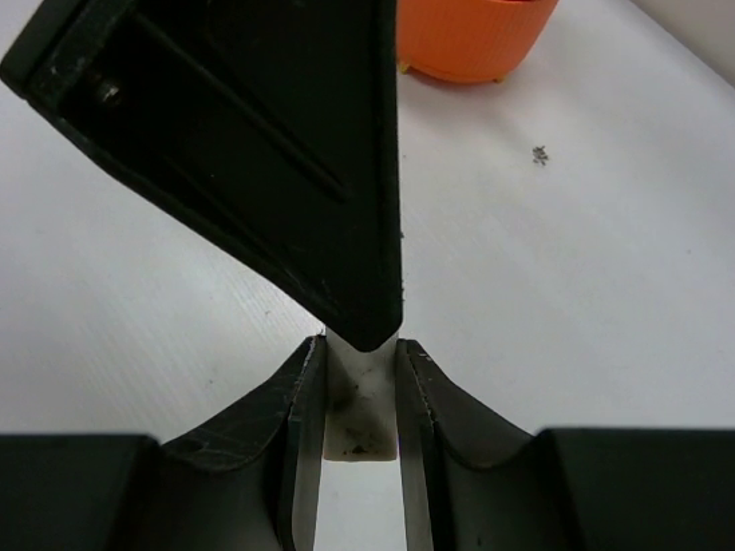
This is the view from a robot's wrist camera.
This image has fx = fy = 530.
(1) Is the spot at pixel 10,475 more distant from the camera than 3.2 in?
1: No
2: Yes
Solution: 1: No
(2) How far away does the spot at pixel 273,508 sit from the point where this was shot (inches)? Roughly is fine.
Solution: 3 in.
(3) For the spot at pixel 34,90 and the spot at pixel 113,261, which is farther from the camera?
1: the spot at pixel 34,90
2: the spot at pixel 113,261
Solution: 2: the spot at pixel 113,261
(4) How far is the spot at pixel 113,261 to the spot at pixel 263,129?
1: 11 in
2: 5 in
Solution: 1: 11 in
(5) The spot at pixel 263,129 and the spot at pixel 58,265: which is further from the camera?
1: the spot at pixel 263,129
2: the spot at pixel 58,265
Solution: 2: the spot at pixel 58,265
